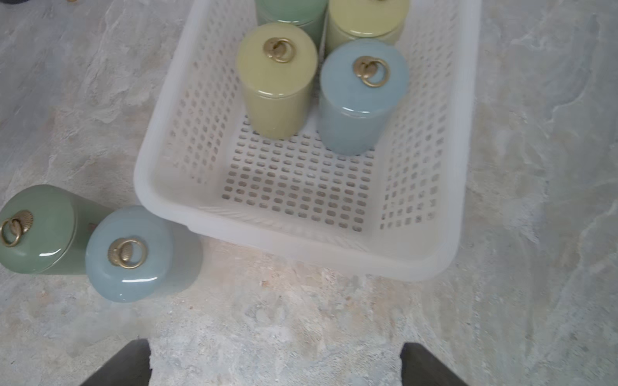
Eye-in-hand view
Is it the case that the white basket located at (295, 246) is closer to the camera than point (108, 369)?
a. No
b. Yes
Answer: a
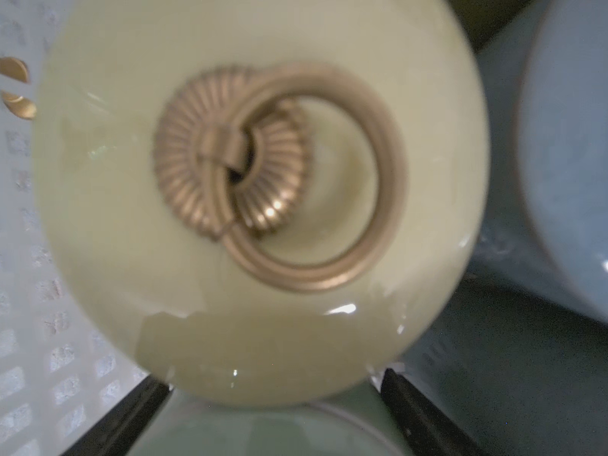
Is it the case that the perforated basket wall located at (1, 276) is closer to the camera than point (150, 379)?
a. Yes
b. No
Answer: b
